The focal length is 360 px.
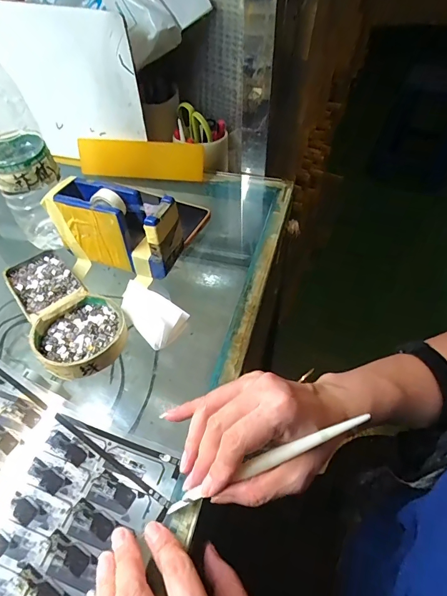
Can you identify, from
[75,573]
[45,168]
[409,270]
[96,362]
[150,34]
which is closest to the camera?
[75,573]

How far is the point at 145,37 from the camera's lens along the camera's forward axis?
455 mm

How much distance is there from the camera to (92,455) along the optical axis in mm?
275

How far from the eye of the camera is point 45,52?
18.95 inches

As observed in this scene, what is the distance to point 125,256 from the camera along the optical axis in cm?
39.2

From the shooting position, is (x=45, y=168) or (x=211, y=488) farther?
(x=45, y=168)

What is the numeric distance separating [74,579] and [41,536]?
0.116 feet

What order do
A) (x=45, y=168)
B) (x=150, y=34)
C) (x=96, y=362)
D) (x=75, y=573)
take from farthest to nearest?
(x=150, y=34)
(x=45, y=168)
(x=96, y=362)
(x=75, y=573)

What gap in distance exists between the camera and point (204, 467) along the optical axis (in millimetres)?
249

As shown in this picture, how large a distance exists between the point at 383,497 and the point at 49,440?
1.212 feet

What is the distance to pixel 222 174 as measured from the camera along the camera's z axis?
0.549 meters

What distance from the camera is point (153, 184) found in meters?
0.548

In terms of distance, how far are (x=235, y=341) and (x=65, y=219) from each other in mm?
219

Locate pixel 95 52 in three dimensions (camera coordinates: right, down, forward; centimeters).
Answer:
(-16.1, -30.9, 45.5)

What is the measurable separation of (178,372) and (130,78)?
392 millimetres

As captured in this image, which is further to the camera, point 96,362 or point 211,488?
point 96,362

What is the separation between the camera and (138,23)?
45.1 cm

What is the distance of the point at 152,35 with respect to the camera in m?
0.451

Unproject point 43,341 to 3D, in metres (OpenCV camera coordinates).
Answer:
(-0.171, 0.041, 0.342)

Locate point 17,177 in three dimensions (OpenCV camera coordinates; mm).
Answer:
(-207, -121, 363)

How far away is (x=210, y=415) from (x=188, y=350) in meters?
0.277

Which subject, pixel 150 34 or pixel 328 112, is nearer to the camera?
pixel 150 34

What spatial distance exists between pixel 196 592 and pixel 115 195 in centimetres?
32.9
